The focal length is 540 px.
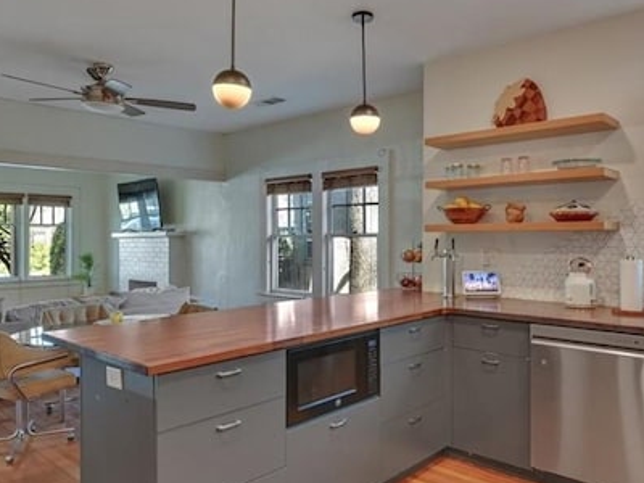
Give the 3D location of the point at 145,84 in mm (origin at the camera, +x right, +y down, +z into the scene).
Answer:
(-1552, -1402, 4977)

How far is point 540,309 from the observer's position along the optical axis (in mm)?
3061

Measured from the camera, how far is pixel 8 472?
3.39 m

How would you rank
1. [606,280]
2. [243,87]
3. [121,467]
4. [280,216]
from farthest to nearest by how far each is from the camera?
1. [280,216]
2. [606,280]
3. [243,87]
4. [121,467]

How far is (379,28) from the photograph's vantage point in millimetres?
3464

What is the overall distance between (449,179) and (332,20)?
1333 mm

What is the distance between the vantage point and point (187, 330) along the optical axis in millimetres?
2569

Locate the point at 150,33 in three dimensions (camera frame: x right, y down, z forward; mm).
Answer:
(-1127, -1392, 3717)

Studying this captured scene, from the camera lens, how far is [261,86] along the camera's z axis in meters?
4.92

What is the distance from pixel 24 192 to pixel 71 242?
102cm

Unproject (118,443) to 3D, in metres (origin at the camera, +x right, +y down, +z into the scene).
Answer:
(-0.77, 0.77, 2.13)

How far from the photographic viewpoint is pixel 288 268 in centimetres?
645

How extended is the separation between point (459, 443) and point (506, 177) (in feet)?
5.65

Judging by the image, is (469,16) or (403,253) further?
(403,253)

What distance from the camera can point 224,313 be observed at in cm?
313

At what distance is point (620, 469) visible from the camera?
8.39 feet

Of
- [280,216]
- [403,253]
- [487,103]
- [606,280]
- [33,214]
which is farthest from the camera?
[33,214]

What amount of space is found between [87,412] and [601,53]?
342 centimetres

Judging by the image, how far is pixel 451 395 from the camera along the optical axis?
326cm

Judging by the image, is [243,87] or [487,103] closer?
[243,87]

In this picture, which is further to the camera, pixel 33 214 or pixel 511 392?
pixel 33 214

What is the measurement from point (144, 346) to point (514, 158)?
2655mm

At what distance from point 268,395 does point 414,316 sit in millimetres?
1058
